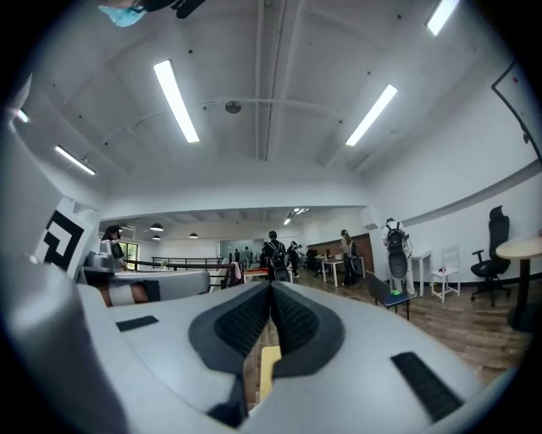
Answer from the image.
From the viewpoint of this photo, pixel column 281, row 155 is 10.7 ft away.
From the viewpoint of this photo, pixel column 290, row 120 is 7.3 ft away.
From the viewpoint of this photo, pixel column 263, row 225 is 20.9 ft away.
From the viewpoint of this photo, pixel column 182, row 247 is 19.2 ft away.
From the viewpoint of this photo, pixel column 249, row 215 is 18.9 ft away.
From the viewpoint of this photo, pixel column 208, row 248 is 19.7 ft away.
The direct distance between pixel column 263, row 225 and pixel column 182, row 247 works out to 14.9 ft.
